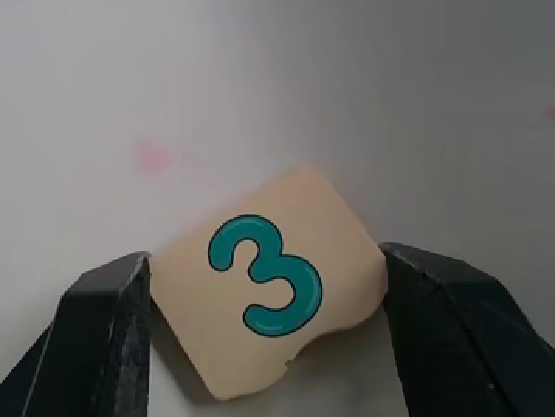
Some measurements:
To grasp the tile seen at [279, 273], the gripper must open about 2.6 centimeters.
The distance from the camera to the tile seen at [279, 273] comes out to 10.2 centimeters.
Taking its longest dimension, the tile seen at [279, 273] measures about 3.7 centimeters.
